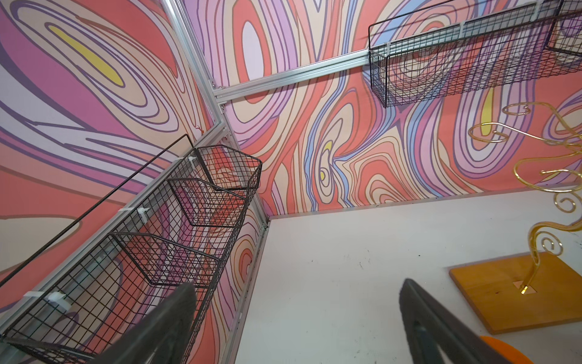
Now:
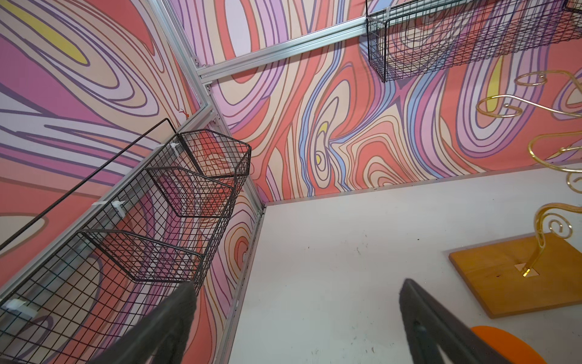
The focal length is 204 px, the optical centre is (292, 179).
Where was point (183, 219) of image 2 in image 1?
[195, 228]
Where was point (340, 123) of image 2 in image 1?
[344, 142]
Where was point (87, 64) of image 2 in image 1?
[123, 85]
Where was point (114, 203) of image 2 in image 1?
[139, 209]
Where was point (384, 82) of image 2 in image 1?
[385, 107]
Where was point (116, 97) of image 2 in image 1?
[144, 114]
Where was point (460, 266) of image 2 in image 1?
[460, 282]
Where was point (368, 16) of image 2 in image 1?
[371, 49]
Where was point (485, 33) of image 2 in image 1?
[476, 66]
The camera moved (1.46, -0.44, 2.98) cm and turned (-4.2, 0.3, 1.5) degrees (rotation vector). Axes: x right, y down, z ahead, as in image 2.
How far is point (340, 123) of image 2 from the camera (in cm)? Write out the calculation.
In image 1: (344, 142)
Lens distortion: small
With the camera's turn undone = (344, 142) rotated by (4.2, -0.3, -1.5) degrees = (343, 125)
Parallax in x = 343 − 340 = 3 px, too small to triangulate
Estimated depth ≈ 61.3 cm
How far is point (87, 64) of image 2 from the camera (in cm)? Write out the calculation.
In image 1: (123, 85)
Lens distortion: small, but non-square pixels can throw off triangulation
Estimated depth ≈ 31.2 cm
